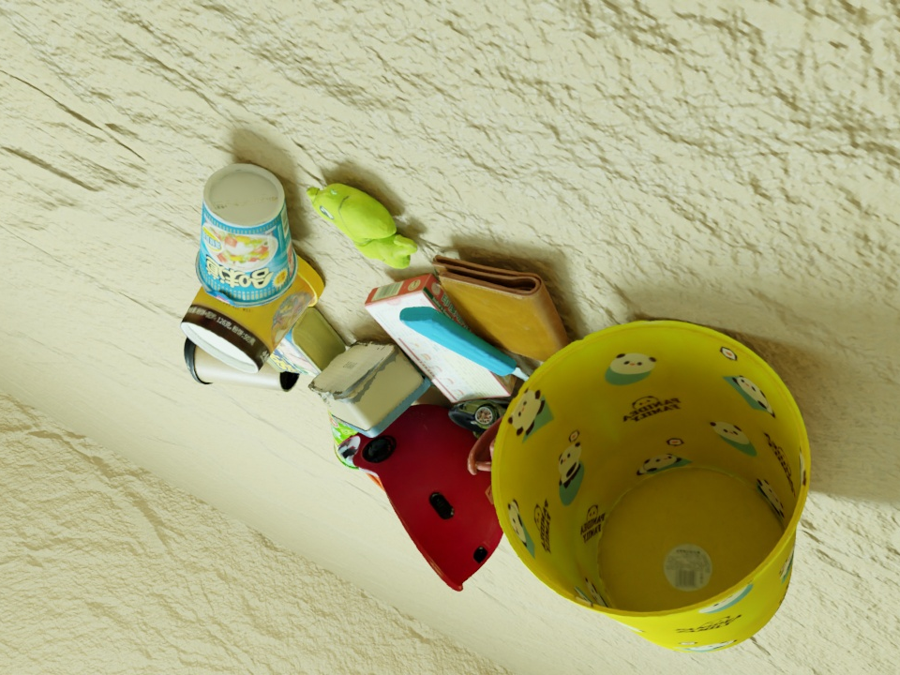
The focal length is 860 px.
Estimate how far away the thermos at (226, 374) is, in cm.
113.0
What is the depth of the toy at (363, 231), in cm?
73.5
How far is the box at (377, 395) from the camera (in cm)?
92.5
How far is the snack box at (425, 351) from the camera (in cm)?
84.2
